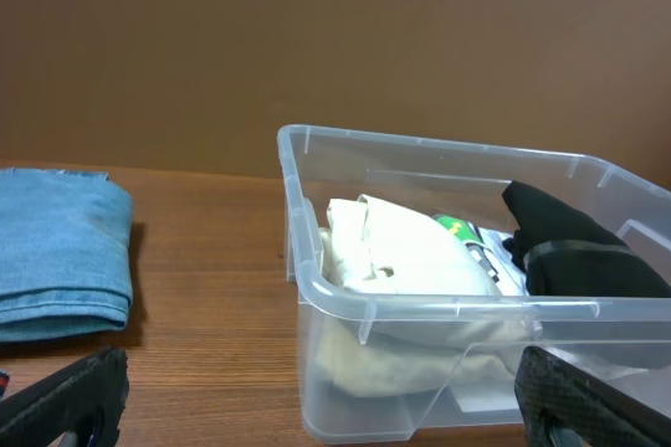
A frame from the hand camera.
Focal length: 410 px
<question>Tell me whether the jaws would still fall short of the container at pixel (436,175) once pushed 800 mm along their axis.
Options: Yes | No</question>
<answer>No</answer>
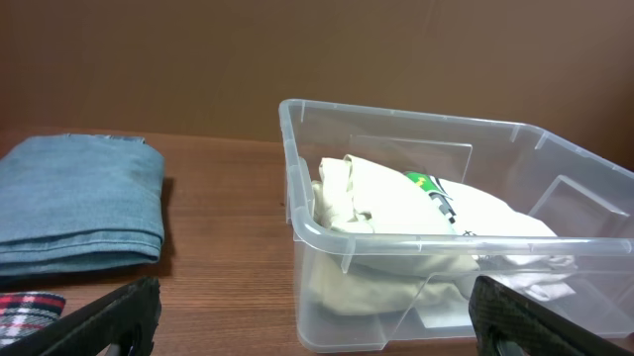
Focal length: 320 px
<question>Tell me whether the jaws would still fall short of the blue garment at pixel (82,179) once pushed 100 mm along their axis.
Options: Yes | No</question>
<answer>Yes</answer>
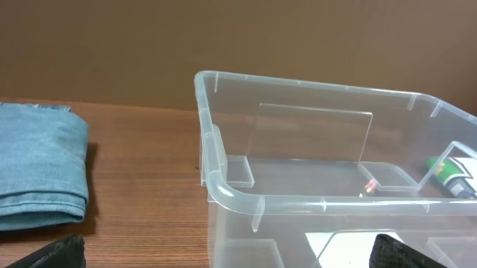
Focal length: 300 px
<question>Tell me whether the jaws would still fall short of the blue garment at pixel (13,144) once pushed 500 mm along their axis.
Options: Yes | No</question>
<answer>No</answer>
